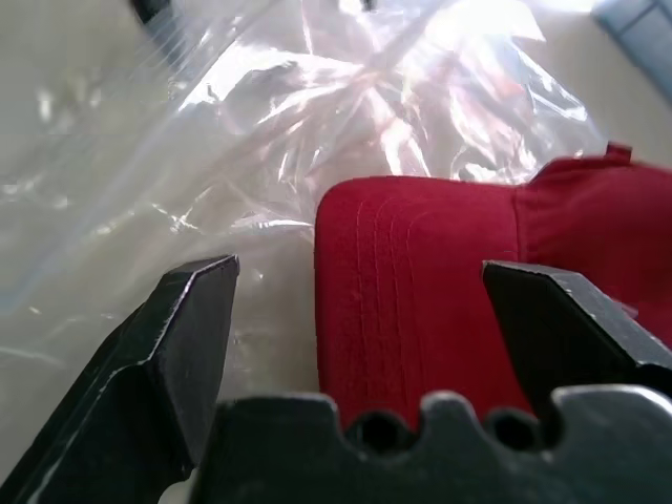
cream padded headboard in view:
False.
